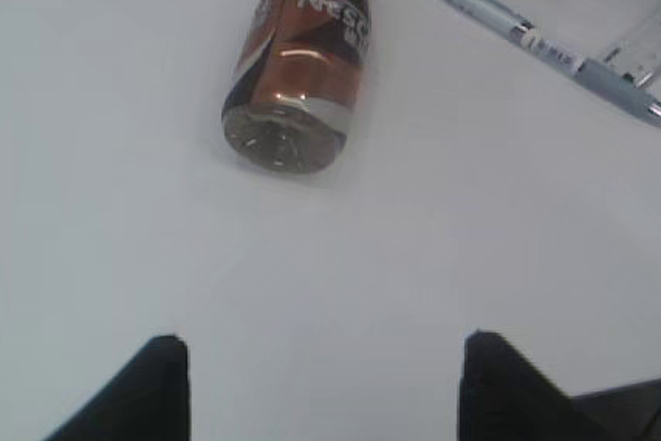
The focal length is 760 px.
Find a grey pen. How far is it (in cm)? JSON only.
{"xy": [469, 0], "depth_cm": 41.6}
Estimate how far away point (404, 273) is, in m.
0.354
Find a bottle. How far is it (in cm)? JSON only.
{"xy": [297, 75], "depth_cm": 32.9}
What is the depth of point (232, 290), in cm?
34.5
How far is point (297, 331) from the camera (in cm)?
33.9
